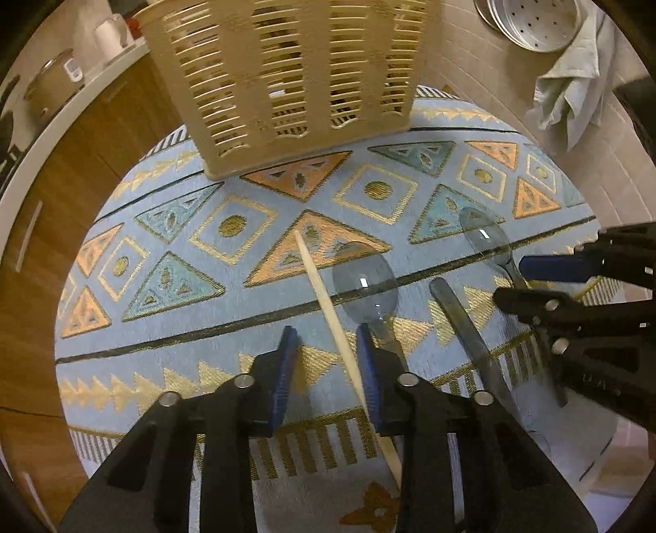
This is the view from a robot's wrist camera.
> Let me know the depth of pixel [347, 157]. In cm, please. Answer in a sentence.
Pixel [347, 157] is at a depth of 18.3 centimetres.
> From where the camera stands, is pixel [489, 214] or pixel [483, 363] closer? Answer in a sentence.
Comparing pixel [489, 214] with pixel [483, 363], the nearer to the camera is pixel [483, 363].
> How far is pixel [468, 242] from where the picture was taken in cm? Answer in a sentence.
Pixel [468, 242] appears at a camera distance of 15.4 centimetres.
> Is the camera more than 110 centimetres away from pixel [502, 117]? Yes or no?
No
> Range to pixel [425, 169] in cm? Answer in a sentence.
In camera coordinates, pixel [425, 169] has a depth of 17.9 centimetres.
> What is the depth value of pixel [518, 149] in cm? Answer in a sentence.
The distance from the camera to pixel [518, 149] comes out to 19.9 centimetres.
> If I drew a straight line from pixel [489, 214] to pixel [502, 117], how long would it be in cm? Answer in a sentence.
Pixel [489, 214] and pixel [502, 117] are 61.1 centimetres apart.
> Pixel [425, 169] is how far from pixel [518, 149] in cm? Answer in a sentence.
Pixel [518, 149] and pixel [425, 169] sit about 14.9 centimetres from each other.
